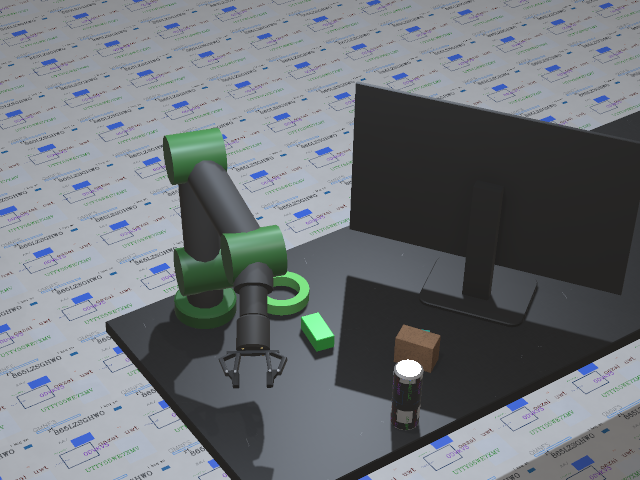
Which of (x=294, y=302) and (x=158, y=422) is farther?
(x=158, y=422)

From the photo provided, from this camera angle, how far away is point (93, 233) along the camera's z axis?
13.890 feet

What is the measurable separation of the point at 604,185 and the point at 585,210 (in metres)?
0.071

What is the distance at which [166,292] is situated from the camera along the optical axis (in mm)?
4018

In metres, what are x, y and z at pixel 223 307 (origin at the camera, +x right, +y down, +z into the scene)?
(-0.193, 0.135, 2.795)

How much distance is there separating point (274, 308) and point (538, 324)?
0.534m

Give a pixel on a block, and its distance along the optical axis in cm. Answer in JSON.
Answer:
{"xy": [317, 332], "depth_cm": 274.8}

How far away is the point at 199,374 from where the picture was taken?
2.688 m

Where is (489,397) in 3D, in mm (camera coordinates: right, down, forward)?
(321, 299, 2655)

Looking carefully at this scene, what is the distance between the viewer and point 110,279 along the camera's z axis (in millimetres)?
4059

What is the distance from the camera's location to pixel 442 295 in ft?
9.446

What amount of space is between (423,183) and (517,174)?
0.198 m

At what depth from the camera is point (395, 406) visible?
255.1 cm

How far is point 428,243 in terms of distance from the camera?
2874 millimetres

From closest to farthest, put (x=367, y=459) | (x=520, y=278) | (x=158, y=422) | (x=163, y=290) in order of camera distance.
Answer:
(x=367, y=459) → (x=520, y=278) → (x=158, y=422) → (x=163, y=290)

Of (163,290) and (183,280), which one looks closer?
(183,280)

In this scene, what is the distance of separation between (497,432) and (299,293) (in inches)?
38.39

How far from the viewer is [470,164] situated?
2726 millimetres

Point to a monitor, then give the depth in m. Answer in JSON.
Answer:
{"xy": [492, 199], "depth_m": 2.721}
